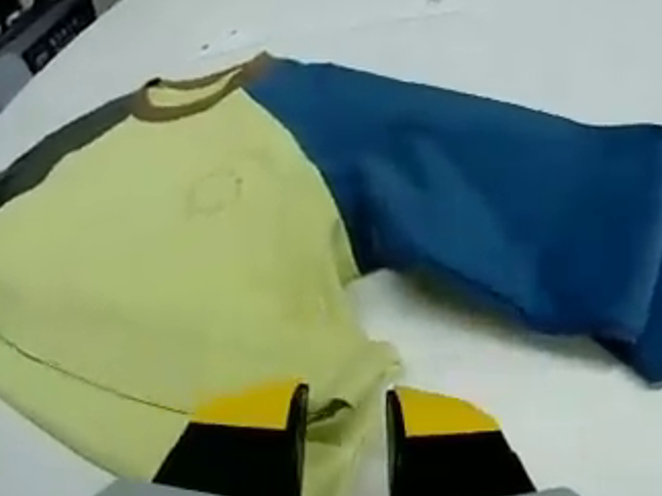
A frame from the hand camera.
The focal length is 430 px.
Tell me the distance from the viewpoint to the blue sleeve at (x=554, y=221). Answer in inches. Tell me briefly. Maybe 6.2 inches.
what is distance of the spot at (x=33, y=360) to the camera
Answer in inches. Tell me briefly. Looks like 7.0 inches.
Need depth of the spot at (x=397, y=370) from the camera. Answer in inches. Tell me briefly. Estimated at 5.7 inches.
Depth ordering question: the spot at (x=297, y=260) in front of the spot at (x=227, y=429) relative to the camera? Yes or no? No.
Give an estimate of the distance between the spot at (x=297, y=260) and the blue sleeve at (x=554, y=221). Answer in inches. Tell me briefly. ~4.2 inches
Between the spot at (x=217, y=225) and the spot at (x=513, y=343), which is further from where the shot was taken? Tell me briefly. I'd go with the spot at (x=217, y=225).
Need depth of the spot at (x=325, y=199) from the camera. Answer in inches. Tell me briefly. Approximately 7.6 inches.
